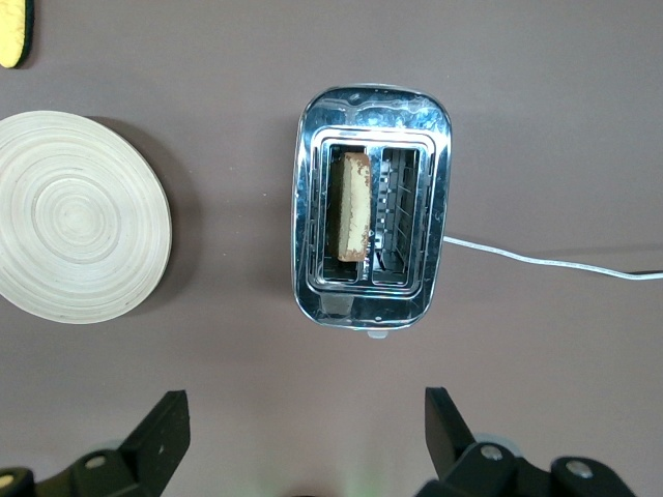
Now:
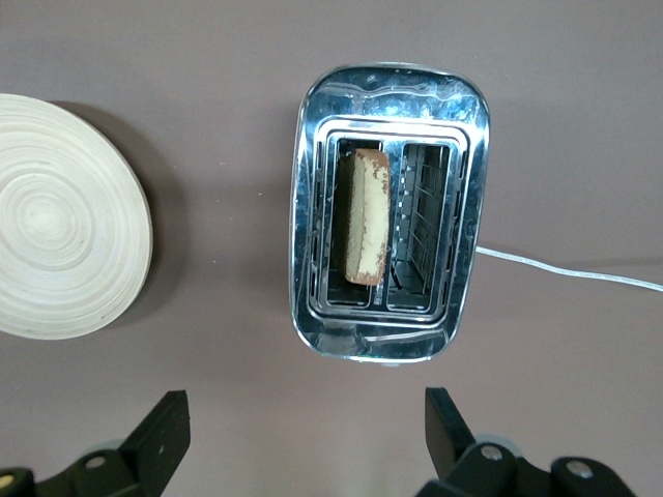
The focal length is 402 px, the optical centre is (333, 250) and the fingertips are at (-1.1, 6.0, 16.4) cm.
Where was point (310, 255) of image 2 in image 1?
[308, 239]
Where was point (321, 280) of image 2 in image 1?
[318, 260]
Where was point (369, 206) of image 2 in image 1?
[355, 196]
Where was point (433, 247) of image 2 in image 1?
[409, 233]
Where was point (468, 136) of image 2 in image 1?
[434, 141]
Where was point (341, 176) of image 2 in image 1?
[334, 176]
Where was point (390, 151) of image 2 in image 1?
[372, 154]
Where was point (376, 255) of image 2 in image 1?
[360, 234]
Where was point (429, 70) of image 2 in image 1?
[402, 90]
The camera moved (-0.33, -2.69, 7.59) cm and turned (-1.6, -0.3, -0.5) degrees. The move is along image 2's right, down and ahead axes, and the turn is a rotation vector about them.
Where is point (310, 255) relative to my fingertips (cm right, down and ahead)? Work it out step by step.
In image 1: (308, 239)
Lens distortion: small
With the camera's turn undone = (308, 239) rotated by (1.6, 0.3, 0.5) degrees = (310, 228)
Disparity in y = 228 − 255 = -27 px
Pixels from centre = 228 − 250 = -22 px
Depth = (focal length × move down − pixels from centre × move ahead) / disparity = (402 × (-2.69) − (-22) × 7.59) / (-27) = (-1081.38 − (-166.98)) / (-27) = -914.4 / (-27) = 33.9 cm
Right of the camera = (x − centre x) × depth / focal length = (310 − 333) × 33.9 / 402 = -1.9 cm
Down from the camera = (y − centre y) × depth / focal length = (255 − 250) × 33.9 / 402 = 0.4 cm
From the fingertips = (right, down, depth) − fingertips = (-1.9, 0.4, 33.9) − (-1.1, 6.0, 16.4) = (-0.8, -5.6, 17.5) cm
Between the fingers? no
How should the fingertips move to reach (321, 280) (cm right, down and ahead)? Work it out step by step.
In image 1: (318, 260)
Lens distortion: small
With the camera's turn undone = (318, 260) rotated by (1.6, 0.3, 0.5) degrees = (320, 249)
Disparity in y = 249 − 280 = -31 px
Pixels from centre = 249 − 250 = -1 px
Depth = (focal length × move down − pixels from centre × move ahead) / disparity = (402 × (-2.69) − (-1) × 7.59) / (-31) = (-1081.38 − (-7.59)) / (-31) = -1073.79 / (-31) = 34.6 cm
Right of the camera = (x − centre x) × depth / focal length = (321 − 333) × 34.6 / 402 = -1.0 cm
Down from the camera = (y − centre y) × depth / focal length = (280 − 250) × 34.6 / 402 = 2.6 cm
From the fingertips = (right, down, depth) − fingertips = (-1.0, 2.6, 34.6) − (-1.1, 6.0, 16.4) = (0.1, -3.4, 18.2) cm
Between the fingers? no
